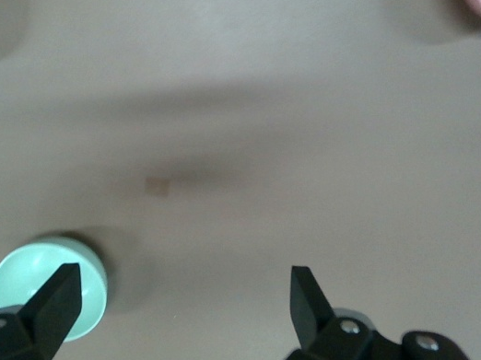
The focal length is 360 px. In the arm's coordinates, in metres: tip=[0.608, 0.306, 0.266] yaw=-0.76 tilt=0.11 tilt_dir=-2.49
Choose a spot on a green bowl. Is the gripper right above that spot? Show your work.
Green bowl: pixel (26, 272)
Spot straight below the gripper: (204, 142)
Error right in the image ≈ -0.229 m
Error up in the image ≈ -0.164 m
Image right, in the arm's axes = (cos(yaw), sin(yaw)) = (cos(-0.76), sin(-0.76)) = (0.725, -0.689)
Image up, in the arm's axes = (-sin(yaw), cos(yaw)) = (0.689, 0.725)
Move = error right × image right + error up × image up = -0.229 × (0.725, -0.689) + (-0.164) × (0.689, 0.725) = (-0.279, 0.039) m
Goal = tip + move = (0.608, 0.306) + (-0.279, 0.039) = (0.329, 0.345) m
Distance to move = √((-0.279)² + 0.039²) = 0.282 m
Lined up (within 0.02 m)? 0.282 ≥ 0.02, so no
